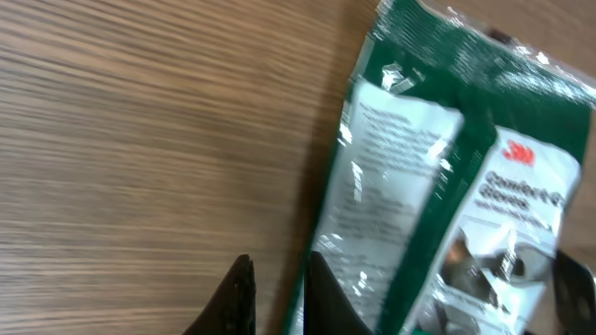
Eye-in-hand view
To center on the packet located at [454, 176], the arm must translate right.
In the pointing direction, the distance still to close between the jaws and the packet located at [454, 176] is 7.1 centimetres.
